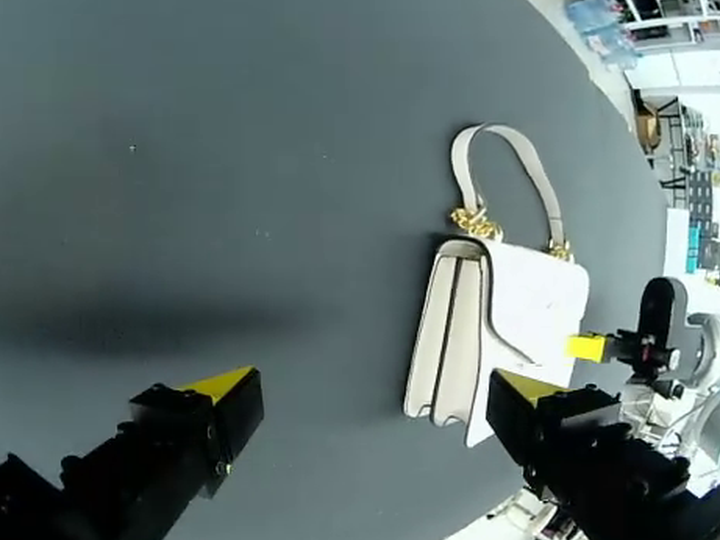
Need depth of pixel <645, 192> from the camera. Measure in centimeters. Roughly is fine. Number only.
61
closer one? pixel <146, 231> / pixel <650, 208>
pixel <146, 231>
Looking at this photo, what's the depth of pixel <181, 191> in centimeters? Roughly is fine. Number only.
14
